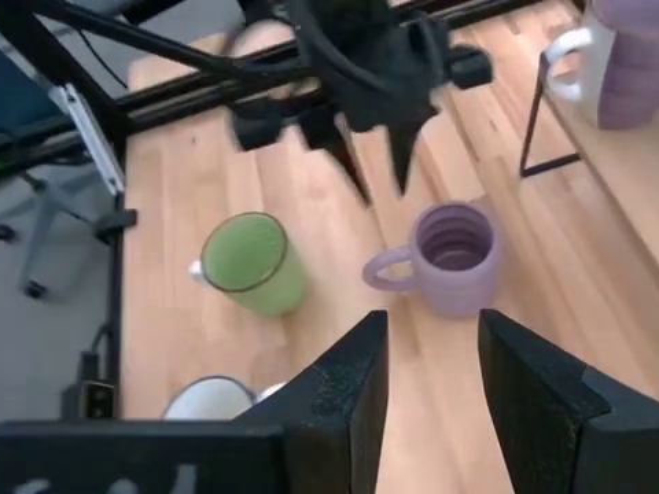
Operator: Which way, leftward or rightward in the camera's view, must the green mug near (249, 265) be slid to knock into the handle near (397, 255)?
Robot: rightward
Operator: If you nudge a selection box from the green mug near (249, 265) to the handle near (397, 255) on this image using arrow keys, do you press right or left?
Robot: right
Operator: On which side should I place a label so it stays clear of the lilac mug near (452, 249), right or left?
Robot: left
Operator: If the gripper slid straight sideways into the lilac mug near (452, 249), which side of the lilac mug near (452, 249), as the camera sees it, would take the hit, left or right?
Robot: left
